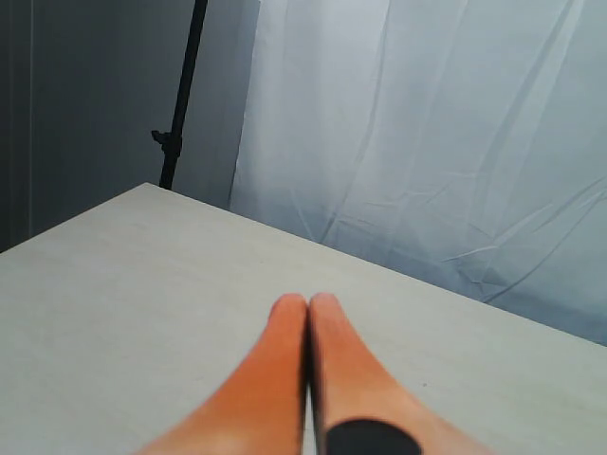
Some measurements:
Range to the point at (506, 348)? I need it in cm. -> about 60.1 cm
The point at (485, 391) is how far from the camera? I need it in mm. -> about 516 mm
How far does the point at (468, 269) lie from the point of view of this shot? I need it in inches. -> about 29.5 in
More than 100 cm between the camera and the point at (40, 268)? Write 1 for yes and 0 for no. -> 0
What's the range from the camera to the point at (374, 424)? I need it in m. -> about 0.064 m
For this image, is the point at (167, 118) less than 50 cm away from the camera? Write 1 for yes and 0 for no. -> 0
